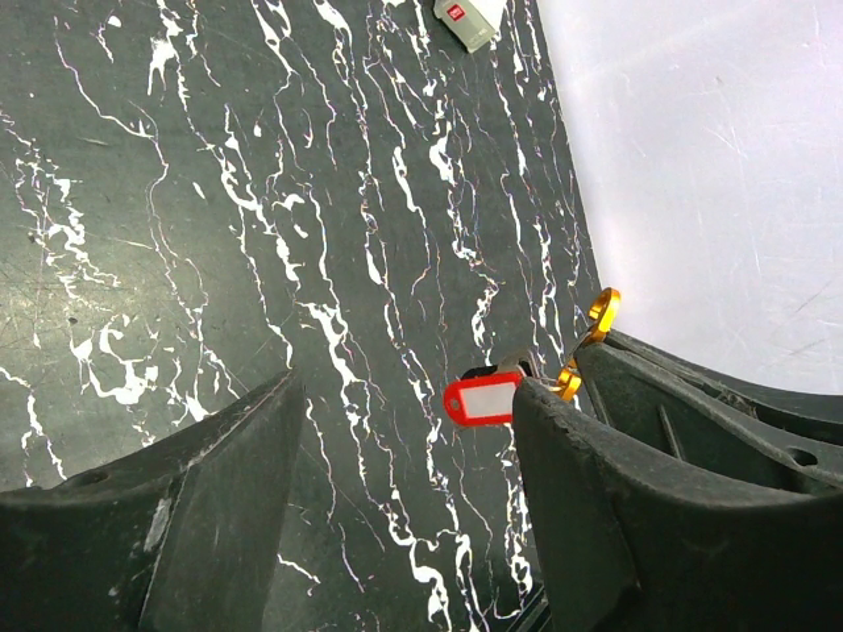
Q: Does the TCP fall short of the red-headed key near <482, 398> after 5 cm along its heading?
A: No.
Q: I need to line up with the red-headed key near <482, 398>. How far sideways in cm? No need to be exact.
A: Right by 3 cm.
